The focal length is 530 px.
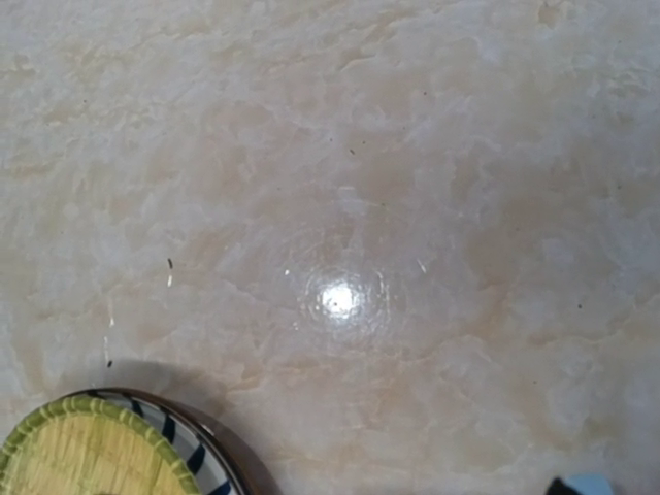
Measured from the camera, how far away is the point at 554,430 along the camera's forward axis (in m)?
0.26

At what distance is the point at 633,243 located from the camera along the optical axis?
10.81 inches

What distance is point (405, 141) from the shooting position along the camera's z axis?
1.081ft

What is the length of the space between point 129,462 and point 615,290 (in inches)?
11.61

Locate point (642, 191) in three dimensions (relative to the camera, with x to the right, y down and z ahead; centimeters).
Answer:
(18.7, -3.3, 28.0)

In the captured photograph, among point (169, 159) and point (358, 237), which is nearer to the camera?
point (358, 237)

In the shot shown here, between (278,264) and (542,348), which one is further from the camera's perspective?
(278,264)

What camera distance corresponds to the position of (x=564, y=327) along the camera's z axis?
10.80 inches

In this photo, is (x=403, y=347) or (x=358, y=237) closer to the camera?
(x=403, y=347)

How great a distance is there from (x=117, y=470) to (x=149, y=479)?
0.081ft

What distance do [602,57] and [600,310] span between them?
16.5cm

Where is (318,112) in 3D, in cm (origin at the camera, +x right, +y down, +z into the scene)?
(-0.5, -9.2, 35.3)

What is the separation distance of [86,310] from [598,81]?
0.39 metres

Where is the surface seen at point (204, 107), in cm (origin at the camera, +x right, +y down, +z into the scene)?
(-9.0, -10.5, 38.1)

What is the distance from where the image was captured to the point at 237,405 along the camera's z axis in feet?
1.03

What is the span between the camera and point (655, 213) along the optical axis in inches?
10.83

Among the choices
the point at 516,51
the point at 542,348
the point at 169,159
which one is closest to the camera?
the point at 542,348

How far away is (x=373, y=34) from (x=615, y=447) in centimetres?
30.5

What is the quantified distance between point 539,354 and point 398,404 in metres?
0.08

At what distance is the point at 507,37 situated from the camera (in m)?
0.33

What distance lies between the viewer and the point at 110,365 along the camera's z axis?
1.137 ft

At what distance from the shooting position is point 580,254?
28.2cm

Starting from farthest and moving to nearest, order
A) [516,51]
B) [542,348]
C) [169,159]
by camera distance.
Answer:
[169,159], [516,51], [542,348]
